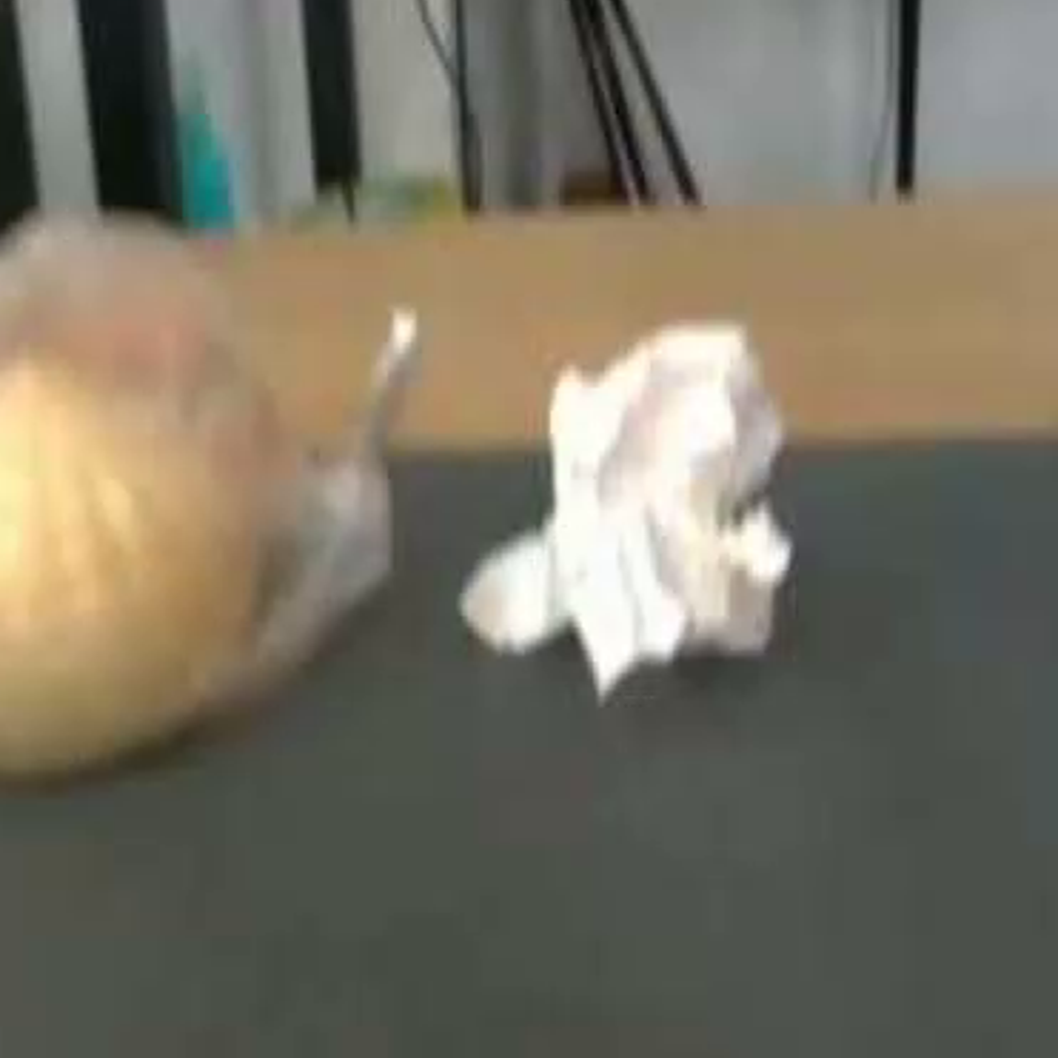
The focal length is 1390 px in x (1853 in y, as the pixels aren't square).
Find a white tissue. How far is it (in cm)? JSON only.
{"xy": [660, 554], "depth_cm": 28.7}
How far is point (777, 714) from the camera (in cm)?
29.0
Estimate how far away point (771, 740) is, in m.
0.283
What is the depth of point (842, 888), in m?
0.244
